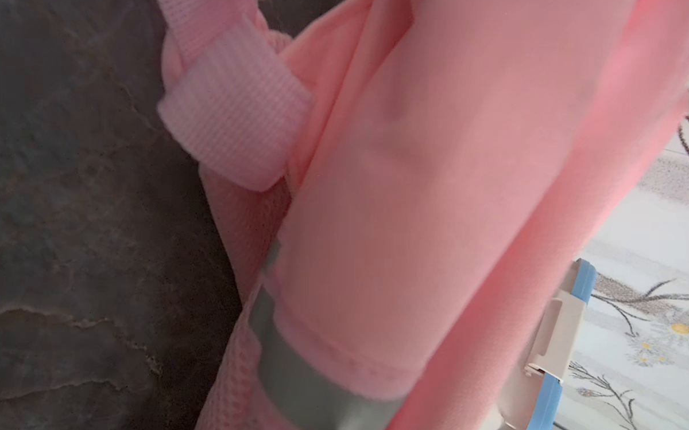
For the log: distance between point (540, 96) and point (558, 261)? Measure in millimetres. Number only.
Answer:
47
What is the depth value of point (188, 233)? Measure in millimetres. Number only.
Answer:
122
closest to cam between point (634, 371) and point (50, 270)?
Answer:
point (50, 270)
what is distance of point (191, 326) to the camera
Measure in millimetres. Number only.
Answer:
142
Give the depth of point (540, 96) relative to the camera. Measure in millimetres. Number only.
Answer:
67
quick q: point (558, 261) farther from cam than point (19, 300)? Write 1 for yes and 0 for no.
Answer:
1
